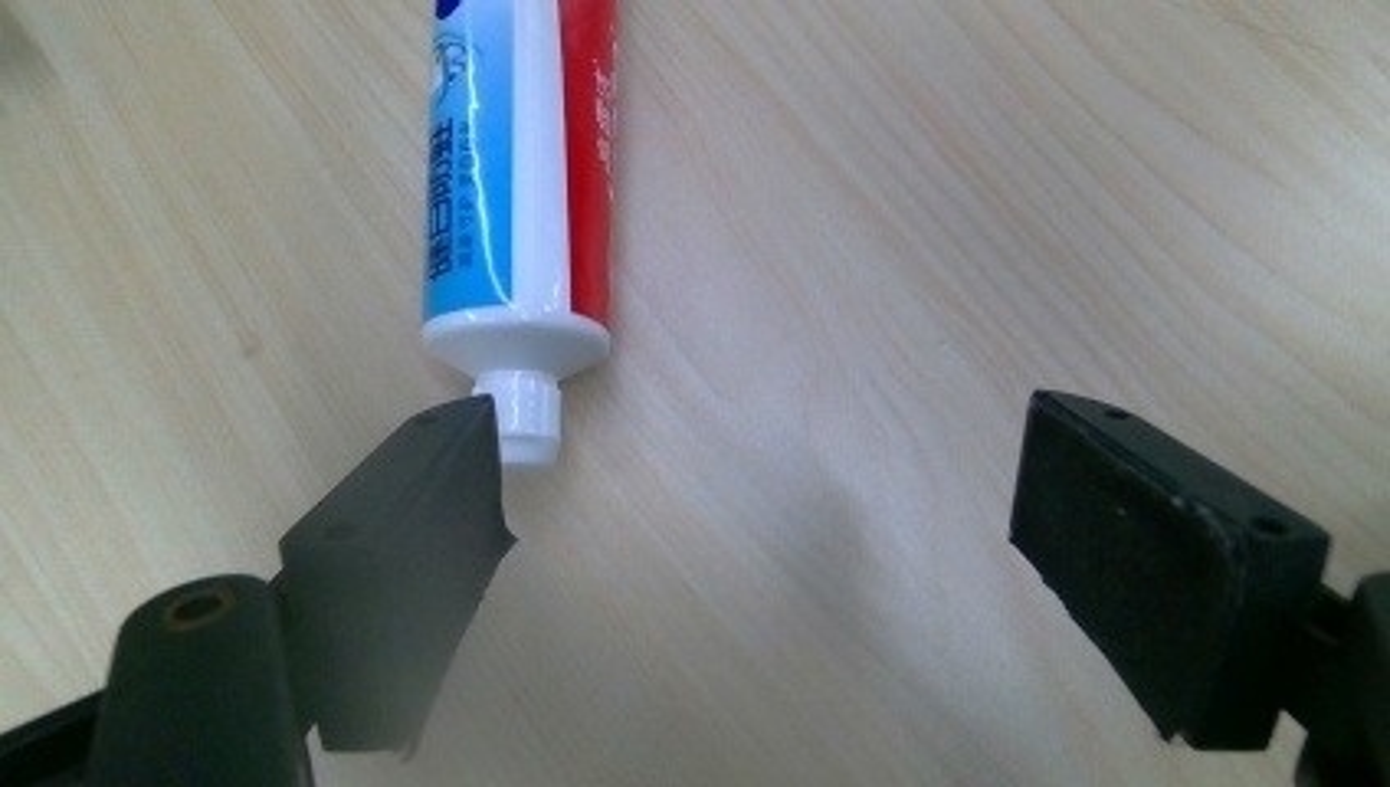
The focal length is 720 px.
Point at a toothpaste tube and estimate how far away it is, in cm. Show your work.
Position in the image: (519, 204)
Opposite edges: (428, 229), (608, 234)
Size in pixels = √((608 - 428)² + (234 - 229)²) = 180 px
True size ≈ 3.5 cm
Distance = focal length · true size / size in pixels = 720 · 3.5 / 180 = 14.0 cm
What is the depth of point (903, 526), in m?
0.16
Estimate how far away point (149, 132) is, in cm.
18.2
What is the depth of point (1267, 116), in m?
0.18
